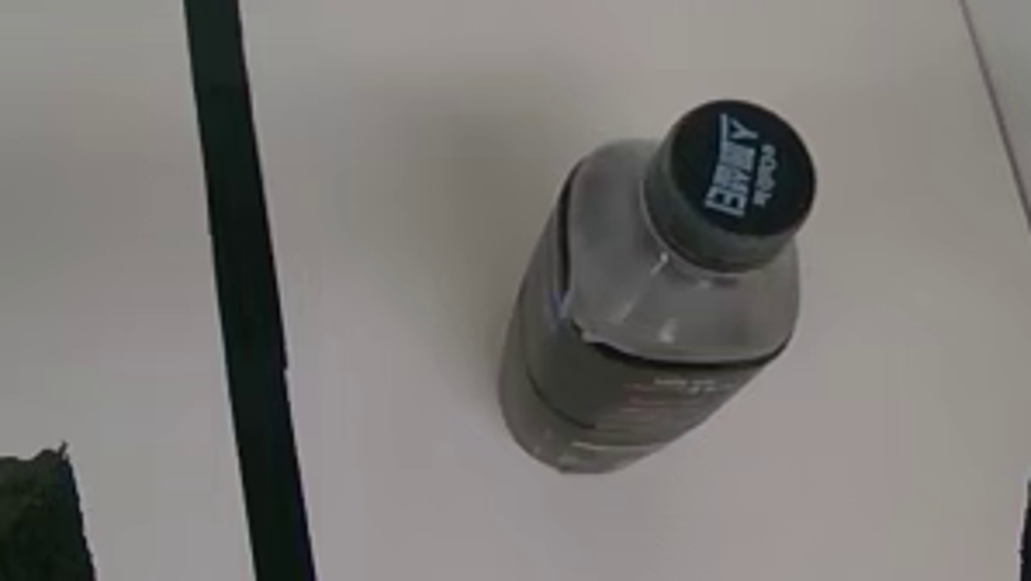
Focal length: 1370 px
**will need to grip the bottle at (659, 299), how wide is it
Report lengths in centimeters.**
Around 7.4 centimeters across.

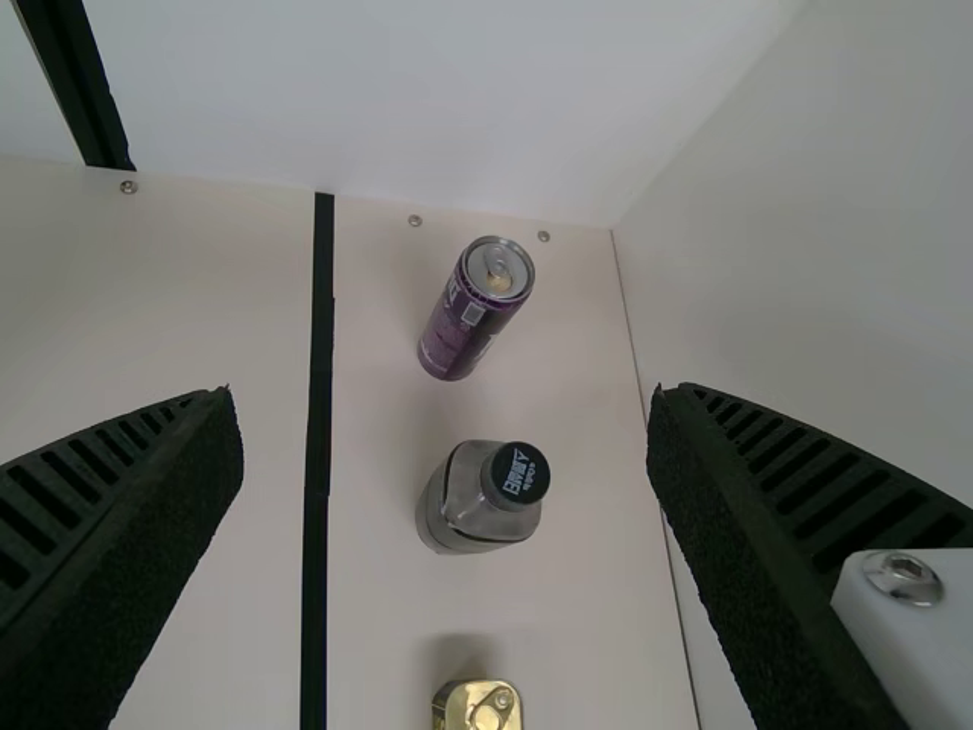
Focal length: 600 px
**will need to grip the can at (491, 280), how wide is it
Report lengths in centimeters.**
Around 5.1 centimeters across.

